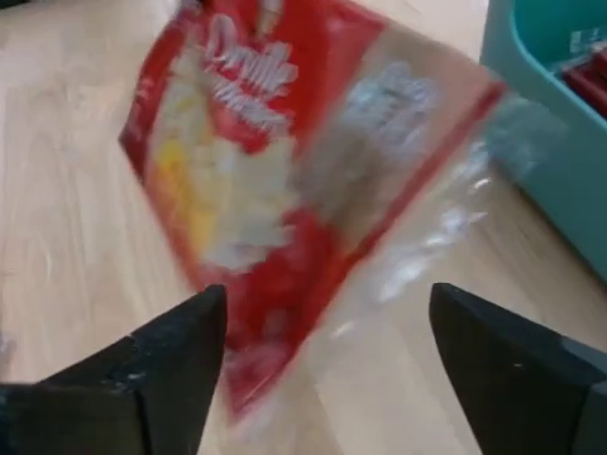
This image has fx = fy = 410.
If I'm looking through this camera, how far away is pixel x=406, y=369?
7.1in from the camera.
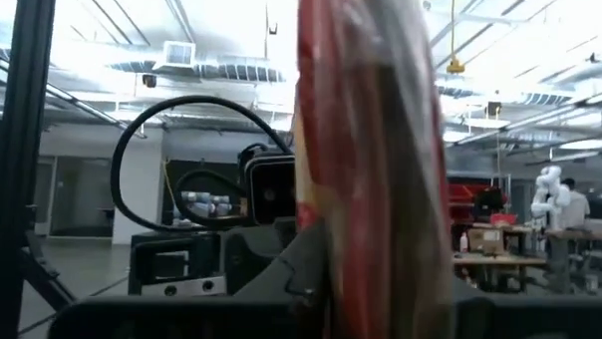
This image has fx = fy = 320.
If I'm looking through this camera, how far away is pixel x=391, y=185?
2.6in from the camera.
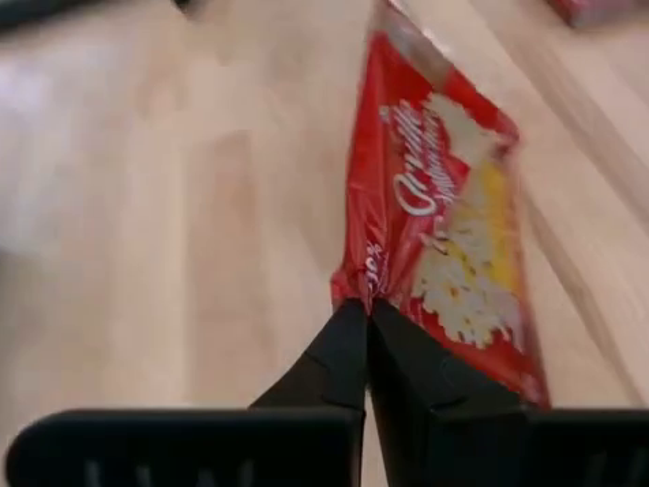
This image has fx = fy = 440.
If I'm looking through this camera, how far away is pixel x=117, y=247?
11.2in from the camera.
